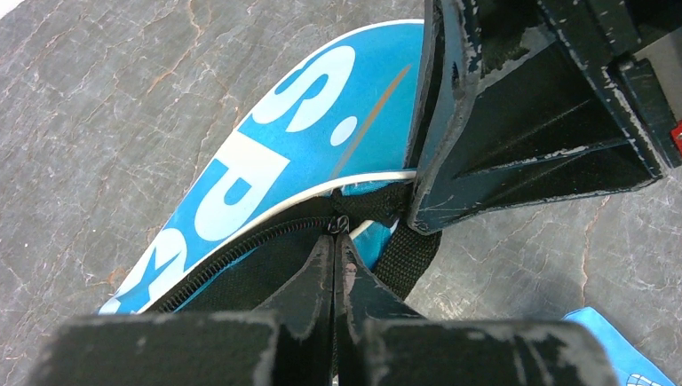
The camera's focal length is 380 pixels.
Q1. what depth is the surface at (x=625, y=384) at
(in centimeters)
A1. 25.6 centimeters.

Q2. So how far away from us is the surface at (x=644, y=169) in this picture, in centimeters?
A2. Depth: 10.4 centimeters.

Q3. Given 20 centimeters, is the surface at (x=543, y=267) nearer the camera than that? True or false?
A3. False.

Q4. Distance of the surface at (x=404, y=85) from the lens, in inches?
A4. Looks like 8.4 inches.

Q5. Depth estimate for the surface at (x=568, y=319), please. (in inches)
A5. Its depth is about 9.4 inches.

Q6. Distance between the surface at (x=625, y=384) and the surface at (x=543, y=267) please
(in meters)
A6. Straight line: 0.090 meters.

